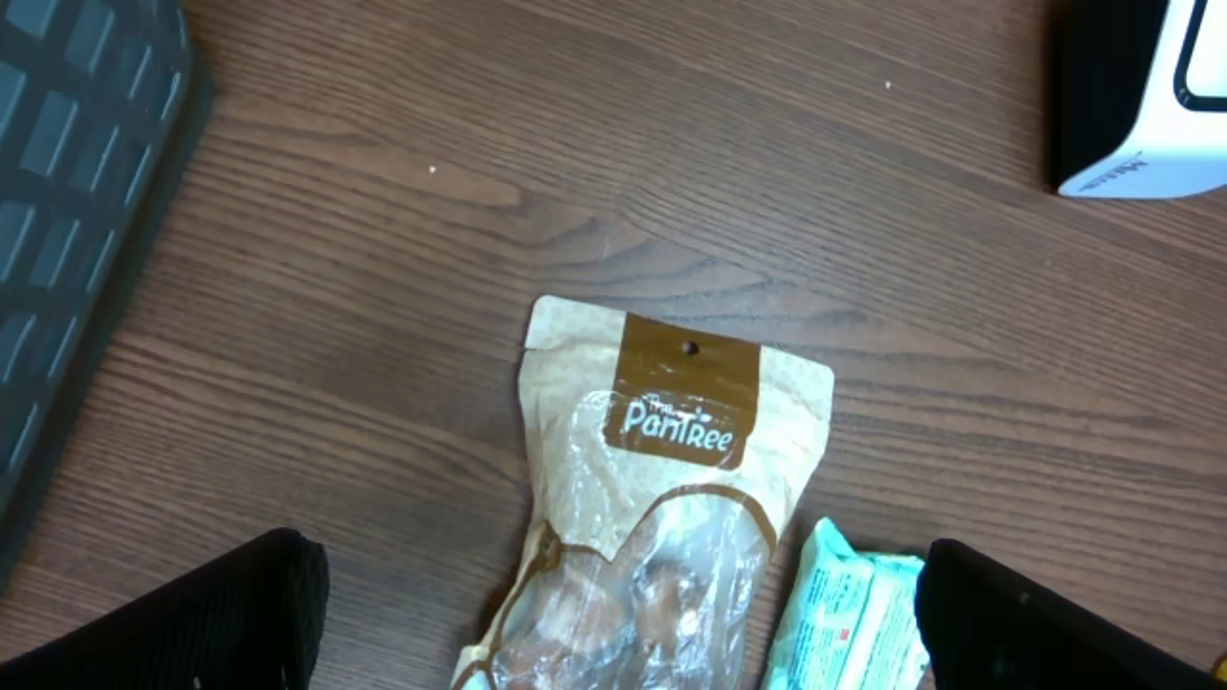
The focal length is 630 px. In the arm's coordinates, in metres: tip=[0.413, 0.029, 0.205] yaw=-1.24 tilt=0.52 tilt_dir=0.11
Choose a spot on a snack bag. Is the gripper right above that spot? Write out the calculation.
Snack bag: pixel (679, 414)
Where the gripper would land: (563, 442)
Gap right in the image ≈ 0.053 m
Gap up in the image ≈ 0.012 m
Image right, in the arm's axes = (cos(yaw), sin(yaw)) = (cos(-1.24), sin(-1.24)) = (0.325, -0.946)
Image up, in the arm's axes = (-sin(yaw), cos(yaw)) = (0.946, 0.325)
Move = gap right × image right + gap up × image up = 0.053 × (0.325, -0.946) + 0.012 × (0.946, 0.325) = (0.029, -0.046) m
Goal = tip + move = (0.413, 0.029) + (0.029, -0.046) = (0.442, -0.017) m
Distance to move = √(0.029² + (-0.046)²) = 0.054 m
Lined up (within 0.02 m)? 0.054 ≥ 0.02, so no
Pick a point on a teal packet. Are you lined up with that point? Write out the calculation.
Teal packet: pixel (850, 644)
Where the gripper would land: (563, 442)
Gap right in the image ≈ 0.134 m
Gap up in the image ≈ -0.095 m
Image right, in the arm's axes = (cos(yaw), sin(yaw)) = (cos(-1.24), sin(-1.24)) = (0.325, -0.946)
Image up, in the arm's axes = (-sin(yaw), cos(yaw)) = (0.946, 0.325)
Move = gap right × image right + gap up × image up = 0.134 × (0.325, -0.946) + (-0.095) × (0.946, 0.325) = (-0.046, -0.158) m
Goal = tip + move = (0.413, 0.029) + (-0.046, -0.158) = (0.367, -0.129) m
Distance to move = √((-0.046)² + (-0.158)²) = 0.165 m
Lined up (within 0.02 m)? 0.165 ≥ 0.02, so no
